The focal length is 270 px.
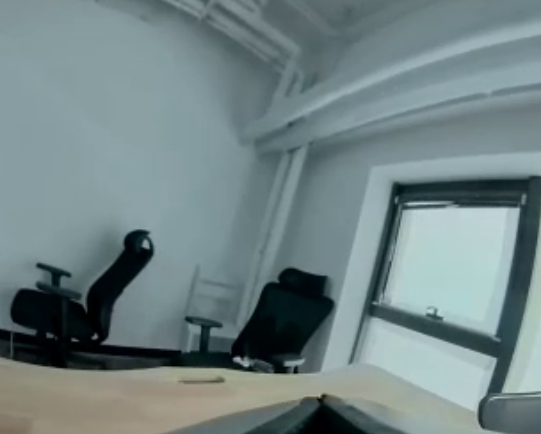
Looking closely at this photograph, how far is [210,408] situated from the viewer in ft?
1.430

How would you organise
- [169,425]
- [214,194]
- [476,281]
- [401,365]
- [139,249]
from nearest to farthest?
[169,425] < [476,281] < [401,365] < [139,249] < [214,194]

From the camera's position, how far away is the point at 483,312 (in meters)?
1.082

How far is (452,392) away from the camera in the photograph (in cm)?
102.7

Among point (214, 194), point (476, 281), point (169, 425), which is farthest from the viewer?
point (214, 194)

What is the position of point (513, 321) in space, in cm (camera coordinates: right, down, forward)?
(112.3, 44.8, 88.8)

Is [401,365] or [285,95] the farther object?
[285,95]

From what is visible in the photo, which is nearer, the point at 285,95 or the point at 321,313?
the point at 321,313

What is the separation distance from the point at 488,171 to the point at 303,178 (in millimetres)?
1446

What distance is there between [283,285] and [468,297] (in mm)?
1145

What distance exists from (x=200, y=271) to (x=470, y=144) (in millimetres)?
2077

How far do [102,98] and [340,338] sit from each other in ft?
7.774

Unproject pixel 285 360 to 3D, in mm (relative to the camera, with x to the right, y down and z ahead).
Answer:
(52, 600, 1029)

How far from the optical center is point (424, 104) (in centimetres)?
121.0

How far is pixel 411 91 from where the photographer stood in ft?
3.905

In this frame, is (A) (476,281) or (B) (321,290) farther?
(B) (321,290)

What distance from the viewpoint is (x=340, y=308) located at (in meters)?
1.537

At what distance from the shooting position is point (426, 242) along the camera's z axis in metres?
1.518

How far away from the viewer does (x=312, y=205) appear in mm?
2107

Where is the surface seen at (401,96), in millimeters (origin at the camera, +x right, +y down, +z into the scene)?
(639, -633, 1247)

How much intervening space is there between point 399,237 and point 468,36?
1.251 meters

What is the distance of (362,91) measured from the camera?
1481 millimetres

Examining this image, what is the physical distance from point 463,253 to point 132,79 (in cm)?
258.2
